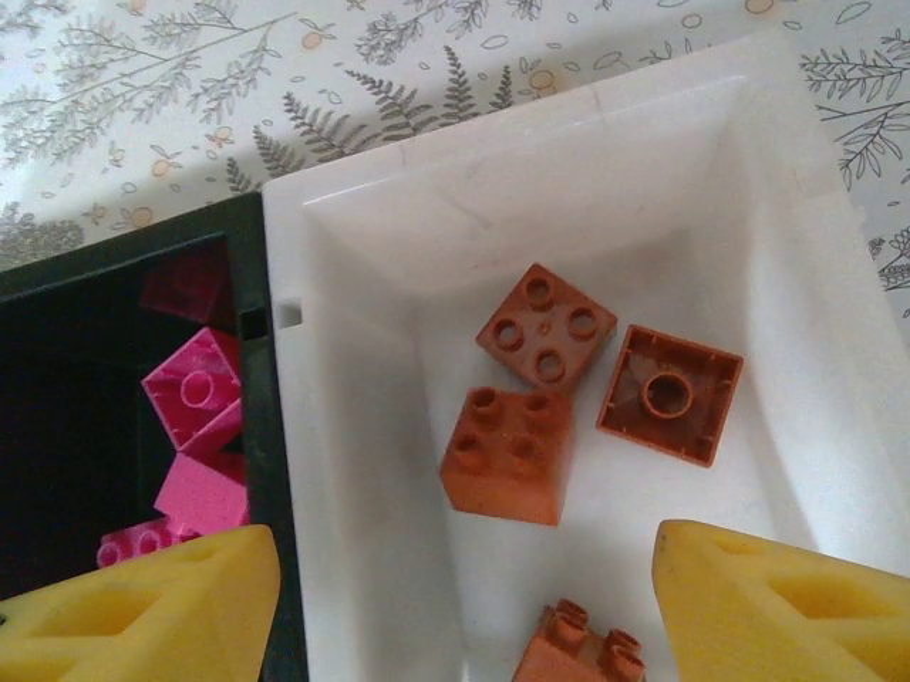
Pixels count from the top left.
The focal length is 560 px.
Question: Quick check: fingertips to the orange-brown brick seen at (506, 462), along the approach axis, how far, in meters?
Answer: 0.058 m

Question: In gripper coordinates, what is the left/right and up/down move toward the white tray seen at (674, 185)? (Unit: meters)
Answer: right by 0.057 m; up by 0.047 m

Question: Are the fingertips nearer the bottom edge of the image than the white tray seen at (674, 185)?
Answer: yes

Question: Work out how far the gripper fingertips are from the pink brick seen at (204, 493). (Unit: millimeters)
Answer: 115 mm

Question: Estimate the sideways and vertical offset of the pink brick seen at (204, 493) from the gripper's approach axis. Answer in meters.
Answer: left by 0.081 m; down by 0.045 m

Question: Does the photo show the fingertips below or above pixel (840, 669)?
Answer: above

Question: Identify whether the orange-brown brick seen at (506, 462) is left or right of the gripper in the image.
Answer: right

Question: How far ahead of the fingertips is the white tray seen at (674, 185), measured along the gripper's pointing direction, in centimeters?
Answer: 8.0 cm

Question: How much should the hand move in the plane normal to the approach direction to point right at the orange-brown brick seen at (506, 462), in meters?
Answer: right by 0.013 m; down by 0.025 m

